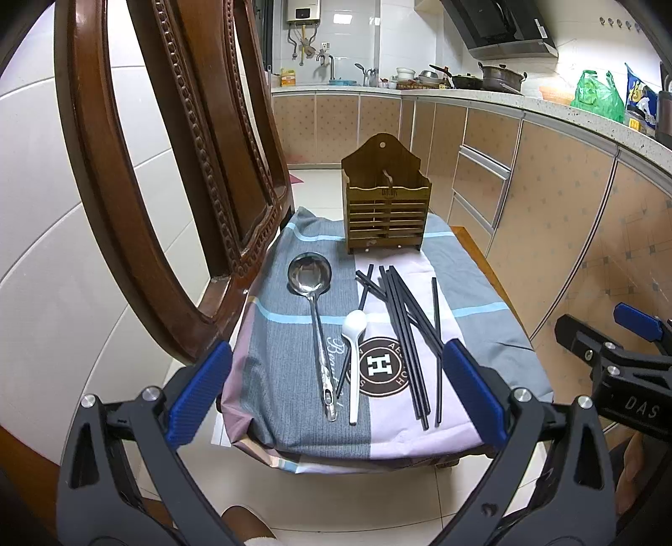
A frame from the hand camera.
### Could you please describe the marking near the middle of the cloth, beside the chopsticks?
It is a dark round emblem with a large letter H in its centre.

### How much distance separates the camera from the white spoon at pixel (x=353, y=353)? No need to be exact.
roughly 29 cm

### Give an estimate of the distance between the wooden slatted utensil holder at pixel (x=385, y=209) and the white spoon at pixel (x=353, y=353). No need to be exact.
roughly 24 cm

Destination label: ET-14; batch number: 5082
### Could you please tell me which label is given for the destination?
The destination label is ET-14.

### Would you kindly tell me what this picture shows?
A two-fingered gripper is facing a cloth-covered chair seat in a kitchen, with a ladle, a white spoon, dark chopsticks and a slatted utensil holder on it.

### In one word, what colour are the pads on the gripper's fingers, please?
Blue

